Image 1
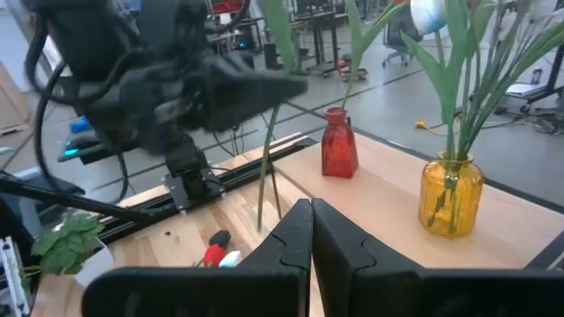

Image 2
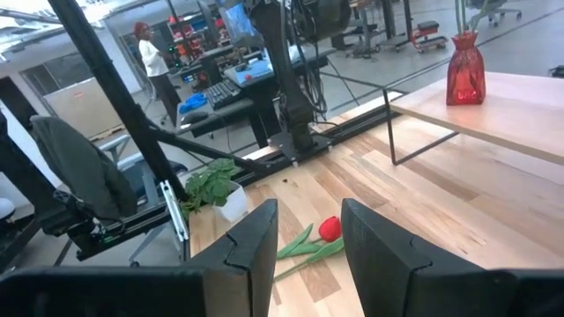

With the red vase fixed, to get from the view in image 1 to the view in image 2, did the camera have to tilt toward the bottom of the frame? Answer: Yes.
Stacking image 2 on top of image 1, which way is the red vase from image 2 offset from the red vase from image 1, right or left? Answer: Right.
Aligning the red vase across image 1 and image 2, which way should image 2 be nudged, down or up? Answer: Down.
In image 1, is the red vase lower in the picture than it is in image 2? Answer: Yes.
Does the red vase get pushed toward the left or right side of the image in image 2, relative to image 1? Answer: Right.
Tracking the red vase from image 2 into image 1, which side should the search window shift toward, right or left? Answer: Left.
